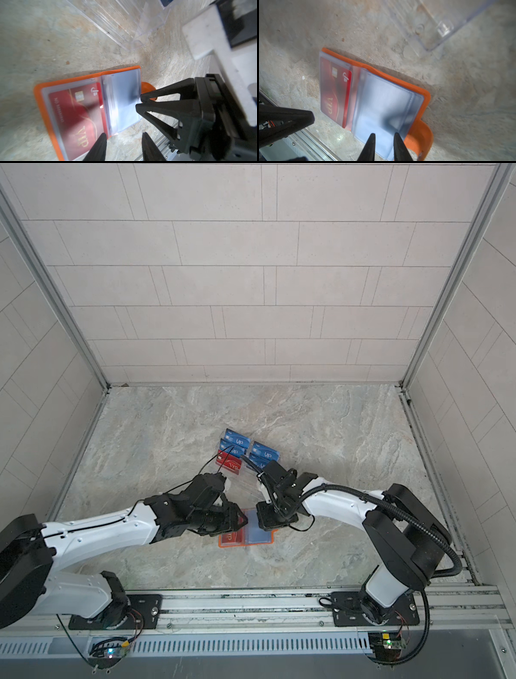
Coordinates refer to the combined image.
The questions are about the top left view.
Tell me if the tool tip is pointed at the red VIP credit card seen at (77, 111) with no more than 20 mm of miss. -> no
